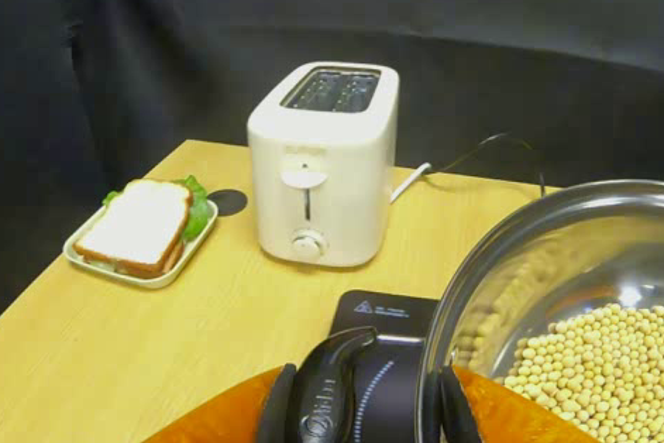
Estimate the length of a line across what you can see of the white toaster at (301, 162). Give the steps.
Physical span ≈ 11.6 cm
Endpoints: (251, 160), (392, 166)
Span in pixels = sqrt((392 - 251)^2 + (166 - 160)^2) = 141 px
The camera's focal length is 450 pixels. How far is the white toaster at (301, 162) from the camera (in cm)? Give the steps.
Distance from the camera = focal length * physical span / span in pixels = 450 * 11.6 / 141 = 37.0 cm
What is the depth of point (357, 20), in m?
0.587
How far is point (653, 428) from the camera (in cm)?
15.9
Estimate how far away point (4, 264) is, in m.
0.518
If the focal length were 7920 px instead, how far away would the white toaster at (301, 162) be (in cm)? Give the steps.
Distance from the camera = focal length * physical span / span in pixels = 7920 * 11.6 / 141 = 651.6 cm
